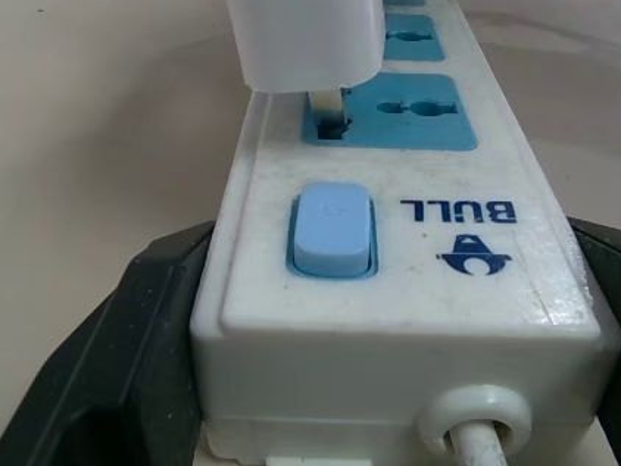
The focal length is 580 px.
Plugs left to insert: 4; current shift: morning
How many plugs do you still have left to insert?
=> I have 4 plugs left to insert.
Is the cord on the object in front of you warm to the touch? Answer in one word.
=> Unknown
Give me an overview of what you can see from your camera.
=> A white power strip with blue sockets and a blue button lies on a pale beige surface, with dark gripper fingers on either side of it. A white plug is partly in one of the sockets, and a white cord comes out of the near end. The word BULL and a small logo are printed upside down on top.
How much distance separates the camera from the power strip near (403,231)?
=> 3.5 inches
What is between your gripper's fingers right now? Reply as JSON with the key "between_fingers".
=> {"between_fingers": "white power strip"}
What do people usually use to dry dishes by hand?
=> A dish towel
